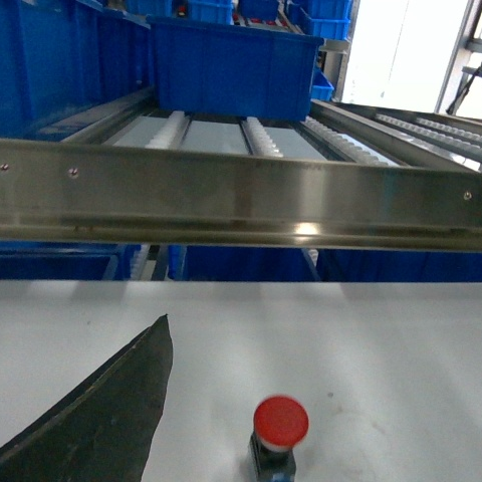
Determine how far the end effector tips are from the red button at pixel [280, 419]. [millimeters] 201
